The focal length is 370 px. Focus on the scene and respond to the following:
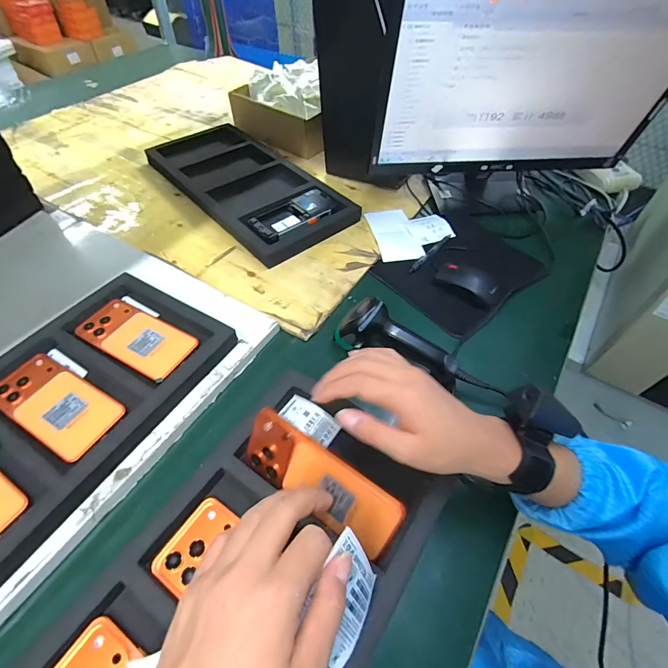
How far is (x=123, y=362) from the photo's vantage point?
468mm

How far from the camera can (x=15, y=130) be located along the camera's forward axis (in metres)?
0.930

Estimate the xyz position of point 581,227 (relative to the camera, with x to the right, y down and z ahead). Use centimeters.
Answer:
(48.5, -20.9, 72.0)

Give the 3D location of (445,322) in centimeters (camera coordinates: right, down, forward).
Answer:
(17.4, -1.7, 57.1)

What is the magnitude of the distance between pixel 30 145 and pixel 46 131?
0.267 ft

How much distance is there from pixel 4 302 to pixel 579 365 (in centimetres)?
98.4

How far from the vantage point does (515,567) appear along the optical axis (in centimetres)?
101.1

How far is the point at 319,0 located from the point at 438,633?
88.4 cm

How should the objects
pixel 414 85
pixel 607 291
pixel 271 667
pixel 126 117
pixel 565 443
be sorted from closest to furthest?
pixel 271 667 < pixel 565 443 < pixel 414 85 < pixel 607 291 < pixel 126 117

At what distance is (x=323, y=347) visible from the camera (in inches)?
20.63

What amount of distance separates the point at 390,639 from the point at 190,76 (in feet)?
4.956

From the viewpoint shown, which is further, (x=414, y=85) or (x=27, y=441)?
(x=414, y=85)

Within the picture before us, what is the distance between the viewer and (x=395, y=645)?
1.101 ft

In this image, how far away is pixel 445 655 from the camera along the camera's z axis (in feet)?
1.121

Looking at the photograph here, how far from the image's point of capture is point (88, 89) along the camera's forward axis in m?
1.185

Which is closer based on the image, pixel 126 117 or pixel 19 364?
pixel 19 364

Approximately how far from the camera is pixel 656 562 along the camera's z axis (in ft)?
0.988

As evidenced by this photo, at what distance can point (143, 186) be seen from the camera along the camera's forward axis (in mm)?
775

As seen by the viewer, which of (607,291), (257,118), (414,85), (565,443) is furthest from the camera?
(257,118)

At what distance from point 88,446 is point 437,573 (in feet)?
1.290

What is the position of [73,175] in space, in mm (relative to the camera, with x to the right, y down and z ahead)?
(-573, -350, 810)

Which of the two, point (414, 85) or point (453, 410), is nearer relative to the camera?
point (453, 410)

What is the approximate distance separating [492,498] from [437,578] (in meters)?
0.099
